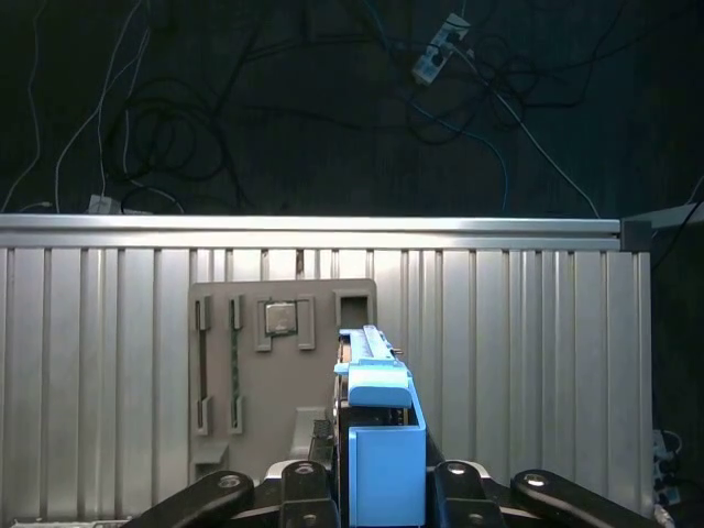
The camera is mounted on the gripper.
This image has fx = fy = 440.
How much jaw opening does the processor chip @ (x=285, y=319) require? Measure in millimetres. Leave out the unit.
32
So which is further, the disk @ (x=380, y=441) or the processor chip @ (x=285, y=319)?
processor chip
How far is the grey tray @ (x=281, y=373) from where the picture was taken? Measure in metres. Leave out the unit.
0.48
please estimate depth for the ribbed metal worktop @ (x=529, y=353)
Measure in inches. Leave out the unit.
20
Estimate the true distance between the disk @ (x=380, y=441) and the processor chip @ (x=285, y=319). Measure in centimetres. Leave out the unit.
38
